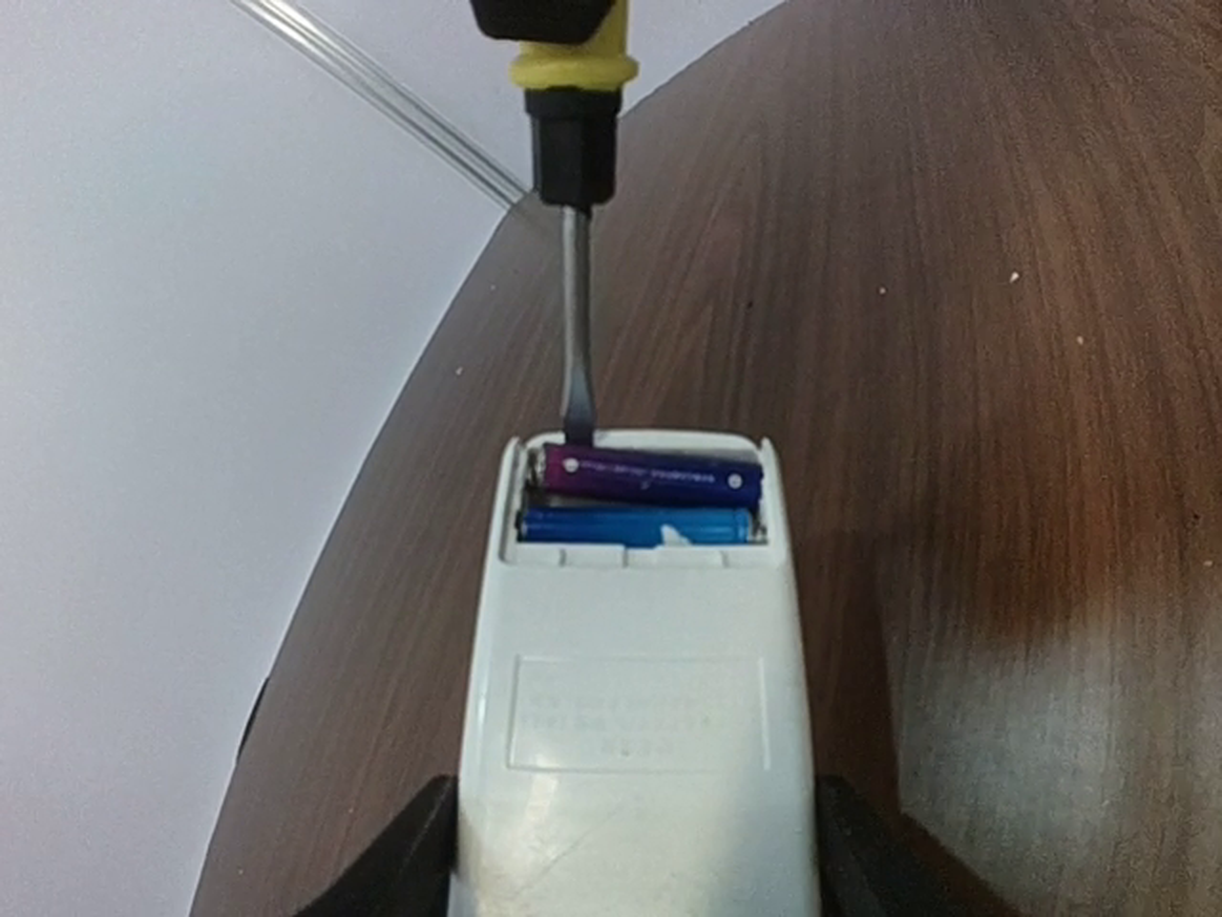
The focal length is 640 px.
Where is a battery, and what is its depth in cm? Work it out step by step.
Pixel: (621, 476)
Opposite edges: (534, 469), (761, 486)
Span in the image = sqrt((761 - 534)^2 + (486 - 469)^2) = 228 px
Physical span ≈ 4.3 cm
Distance from the camera = focal length * physical span / span in the image = 640 * 4.3 / 228 = 12.1 cm
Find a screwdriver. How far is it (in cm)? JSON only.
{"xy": [575, 65], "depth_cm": 7.4}
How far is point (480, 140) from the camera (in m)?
0.718
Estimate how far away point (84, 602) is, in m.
0.396
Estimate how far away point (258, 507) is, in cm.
51.1
